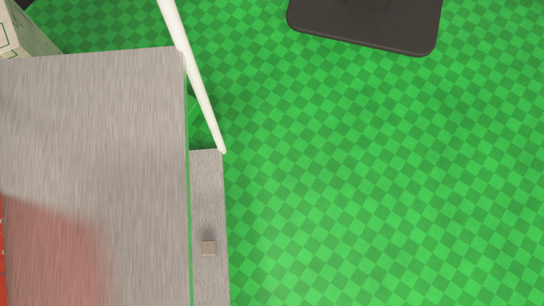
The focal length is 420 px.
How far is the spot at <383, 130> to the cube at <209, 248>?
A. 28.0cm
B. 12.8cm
A. 28.0cm
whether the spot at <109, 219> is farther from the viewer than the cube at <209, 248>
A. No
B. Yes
A. No
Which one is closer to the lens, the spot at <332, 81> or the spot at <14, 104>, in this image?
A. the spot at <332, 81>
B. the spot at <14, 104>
B. the spot at <14, 104>
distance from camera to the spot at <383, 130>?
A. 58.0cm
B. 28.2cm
A. 58.0cm
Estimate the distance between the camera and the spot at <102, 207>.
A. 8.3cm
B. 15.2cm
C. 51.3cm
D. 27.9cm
D. 27.9cm
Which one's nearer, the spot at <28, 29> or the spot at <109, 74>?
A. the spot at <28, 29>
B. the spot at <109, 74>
B. the spot at <109, 74>
